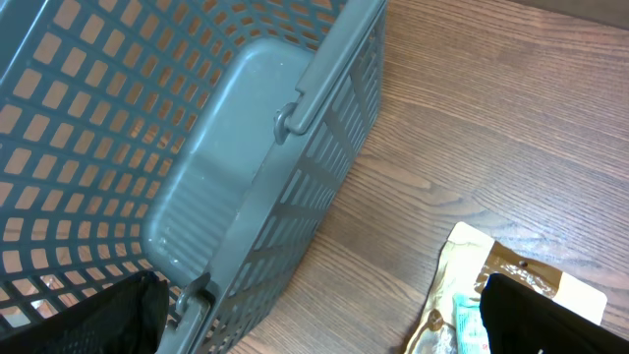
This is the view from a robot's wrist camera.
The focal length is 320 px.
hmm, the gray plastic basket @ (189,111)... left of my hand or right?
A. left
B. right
A. left
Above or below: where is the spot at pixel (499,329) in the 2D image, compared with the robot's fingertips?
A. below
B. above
A. below
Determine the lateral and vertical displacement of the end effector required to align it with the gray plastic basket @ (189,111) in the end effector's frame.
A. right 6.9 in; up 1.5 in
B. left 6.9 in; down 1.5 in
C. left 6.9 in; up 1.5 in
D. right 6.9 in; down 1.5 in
B. left 6.9 in; down 1.5 in
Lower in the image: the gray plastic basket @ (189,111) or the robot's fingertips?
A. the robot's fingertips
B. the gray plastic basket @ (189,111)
A. the robot's fingertips
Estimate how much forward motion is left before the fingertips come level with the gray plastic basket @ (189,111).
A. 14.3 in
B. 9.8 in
A. 14.3 in
